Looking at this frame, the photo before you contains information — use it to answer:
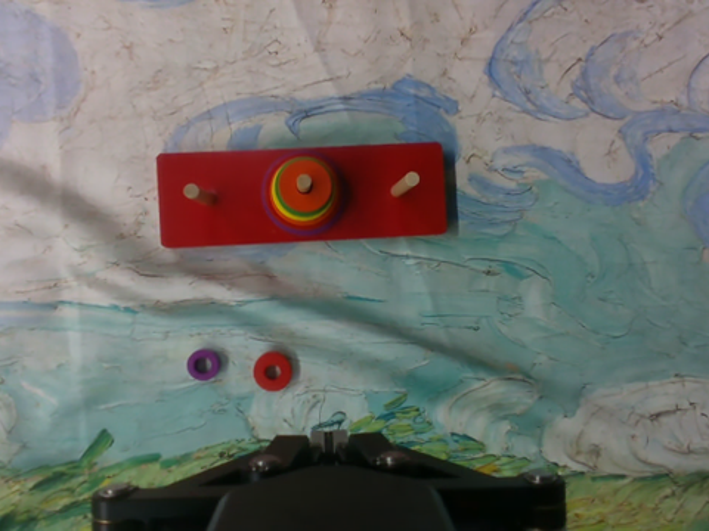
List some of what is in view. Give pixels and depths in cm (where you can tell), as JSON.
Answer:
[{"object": "Hanoi block", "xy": [271, 370], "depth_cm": 42.3}, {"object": "tiny purple ring", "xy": [204, 363]}]

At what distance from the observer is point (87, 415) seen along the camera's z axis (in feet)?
1.362

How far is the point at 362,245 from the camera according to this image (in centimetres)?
42.9

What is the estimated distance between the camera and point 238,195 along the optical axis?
41.3 centimetres

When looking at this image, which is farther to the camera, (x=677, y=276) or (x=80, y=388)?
(x=677, y=276)

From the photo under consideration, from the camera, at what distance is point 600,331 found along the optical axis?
17.32 inches

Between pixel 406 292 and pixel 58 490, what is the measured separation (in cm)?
25.0

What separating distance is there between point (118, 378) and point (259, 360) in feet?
0.289

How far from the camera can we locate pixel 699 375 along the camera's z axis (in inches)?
17.47

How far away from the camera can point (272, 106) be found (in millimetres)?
427

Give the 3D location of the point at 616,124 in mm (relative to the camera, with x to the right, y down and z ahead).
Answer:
(172, -93, 443)

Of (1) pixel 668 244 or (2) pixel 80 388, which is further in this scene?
(1) pixel 668 244

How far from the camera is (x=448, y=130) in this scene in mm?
435

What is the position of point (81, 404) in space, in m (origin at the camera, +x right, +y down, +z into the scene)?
(-0.170, 0.087, 0.415)

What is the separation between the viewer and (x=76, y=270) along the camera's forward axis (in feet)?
1.362

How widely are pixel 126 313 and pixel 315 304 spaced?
0.119 m

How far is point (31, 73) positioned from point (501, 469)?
15.34 inches
